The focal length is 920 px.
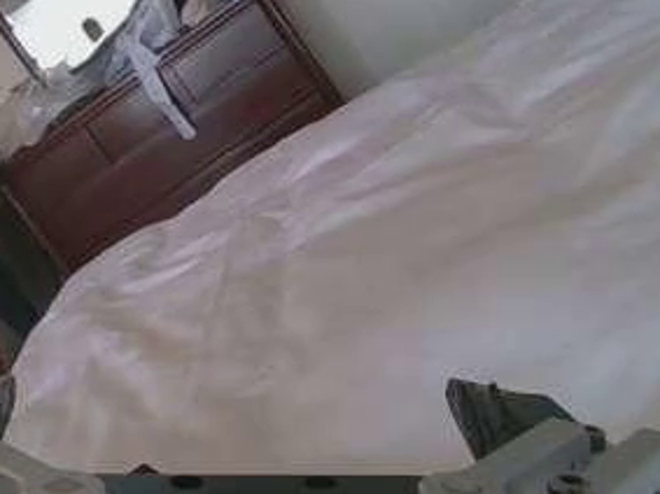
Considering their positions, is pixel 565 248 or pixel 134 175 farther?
pixel 134 175

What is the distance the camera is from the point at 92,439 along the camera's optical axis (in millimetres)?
839

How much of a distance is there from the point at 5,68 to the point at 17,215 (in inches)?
26.90

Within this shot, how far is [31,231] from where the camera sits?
317.2 cm

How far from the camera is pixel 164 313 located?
1.10 m

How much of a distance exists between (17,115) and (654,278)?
2.89m

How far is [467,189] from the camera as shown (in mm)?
840

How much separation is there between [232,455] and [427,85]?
2.782 feet

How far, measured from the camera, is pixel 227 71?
3.01 metres

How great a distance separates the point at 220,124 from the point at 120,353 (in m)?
2.07

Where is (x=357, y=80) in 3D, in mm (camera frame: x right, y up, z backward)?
(102, 641, -3526)

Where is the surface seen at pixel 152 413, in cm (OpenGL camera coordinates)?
(-15.7, -14.7, -80.1)

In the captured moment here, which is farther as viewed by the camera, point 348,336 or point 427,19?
point 427,19

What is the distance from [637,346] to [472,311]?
14.1cm

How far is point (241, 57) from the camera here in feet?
9.84

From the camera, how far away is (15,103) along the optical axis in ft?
10.07

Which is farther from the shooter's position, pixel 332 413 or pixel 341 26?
pixel 341 26

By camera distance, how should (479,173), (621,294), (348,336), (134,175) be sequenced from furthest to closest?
(134,175) > (479,173) > (348,336) > (621,294)

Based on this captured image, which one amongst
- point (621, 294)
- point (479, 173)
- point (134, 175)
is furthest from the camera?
point (134, 175)

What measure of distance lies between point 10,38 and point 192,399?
9.735ft

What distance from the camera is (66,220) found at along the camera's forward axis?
3150 mm

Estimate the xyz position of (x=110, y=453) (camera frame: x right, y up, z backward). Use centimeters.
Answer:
(-18.6, -17.5, -76.6)

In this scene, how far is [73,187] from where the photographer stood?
311.4cm
